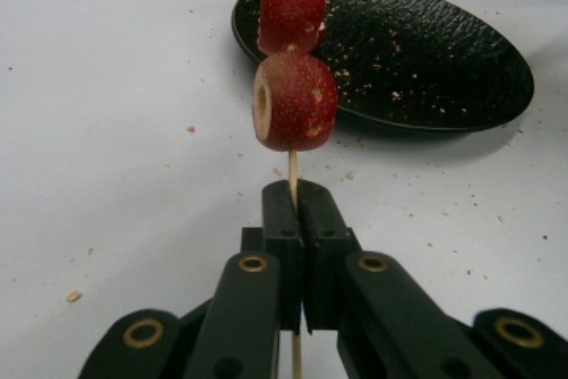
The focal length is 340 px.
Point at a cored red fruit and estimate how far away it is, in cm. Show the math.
Pixel: (295, 100)
Edges: (295, 52), (295, 149)
Size in pixels = 149 - 52 = 97 px
True size ~ 2.3 cm
Depth = focal length * true size / size in pixels = 340 * 2.3 / 97 = 8.1 cm
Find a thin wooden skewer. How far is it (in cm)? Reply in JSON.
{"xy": [292, 185], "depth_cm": 9.8}
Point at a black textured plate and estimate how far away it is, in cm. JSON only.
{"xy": [433, 75], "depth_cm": 24.0}
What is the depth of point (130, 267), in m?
0.14
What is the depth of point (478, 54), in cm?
25.5
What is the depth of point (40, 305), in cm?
12.4
